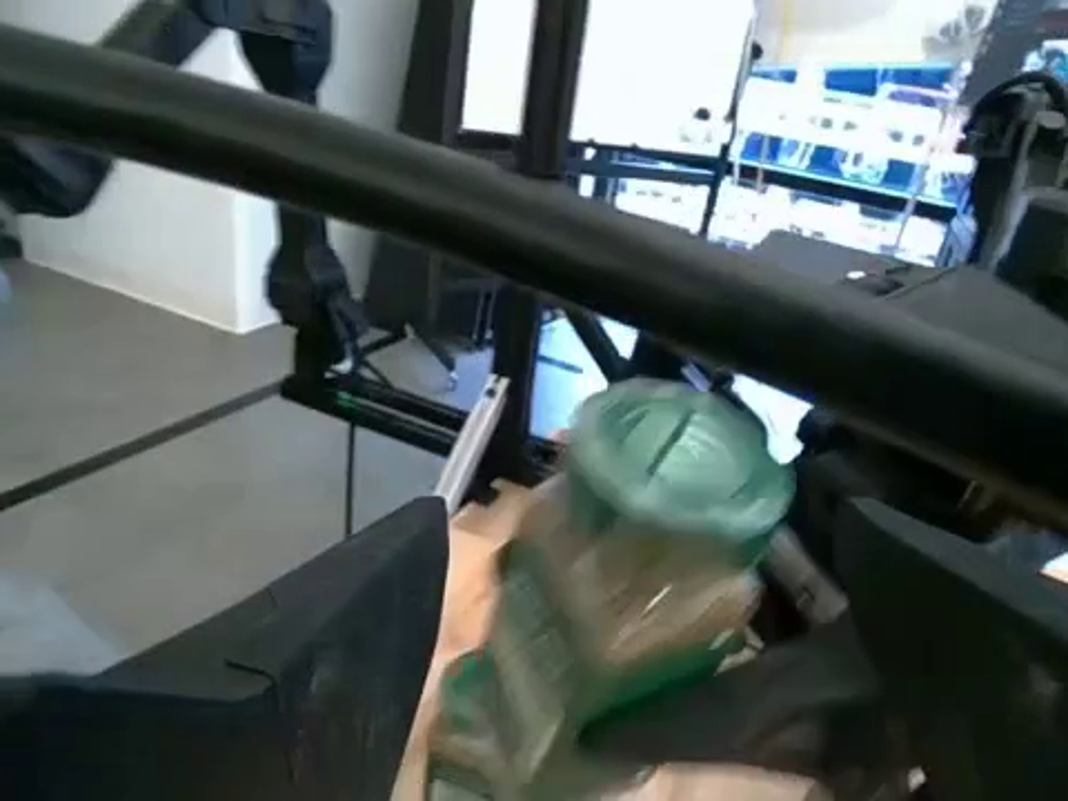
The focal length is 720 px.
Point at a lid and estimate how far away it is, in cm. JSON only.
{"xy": [637, 457], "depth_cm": 13.2}
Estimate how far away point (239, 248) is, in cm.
284.9
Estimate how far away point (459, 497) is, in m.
0.662
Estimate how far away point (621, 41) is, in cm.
303.8
